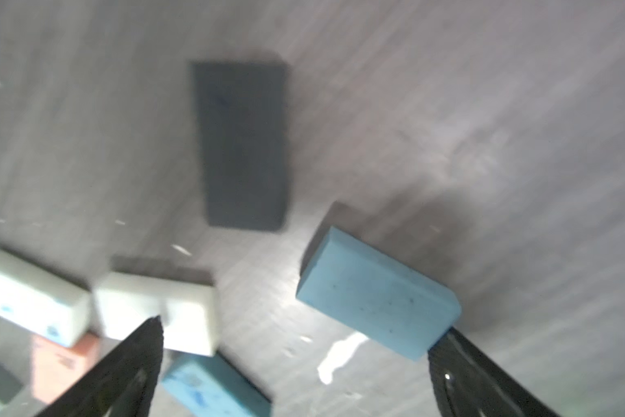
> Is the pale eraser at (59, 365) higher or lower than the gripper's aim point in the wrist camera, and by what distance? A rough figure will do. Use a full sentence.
To bring the jaws onto the pale eraser at (59, 365) vertically in the wrist view, the gripper should travel 4 cm down.
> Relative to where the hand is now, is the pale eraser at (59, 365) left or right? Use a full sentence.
With the gripper as reference, the pale eraser at (59, 365) sits to the left.
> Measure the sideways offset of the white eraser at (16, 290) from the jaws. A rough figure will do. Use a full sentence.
Seen from the wrist camera, the white eraser at (16, 290) is offset from the fingertips by 12 cm to the left.
